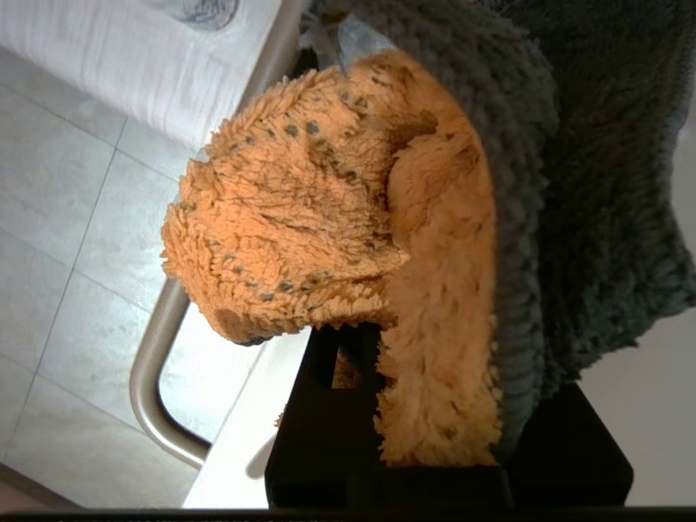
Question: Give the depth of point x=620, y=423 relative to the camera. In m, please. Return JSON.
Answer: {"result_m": 0.182}

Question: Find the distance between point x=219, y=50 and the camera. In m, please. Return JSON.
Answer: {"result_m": 0.496}

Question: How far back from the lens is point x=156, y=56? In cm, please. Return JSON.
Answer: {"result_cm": 51.4}

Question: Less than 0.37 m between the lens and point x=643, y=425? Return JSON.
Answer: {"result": true}

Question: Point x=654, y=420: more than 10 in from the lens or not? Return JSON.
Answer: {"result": false}

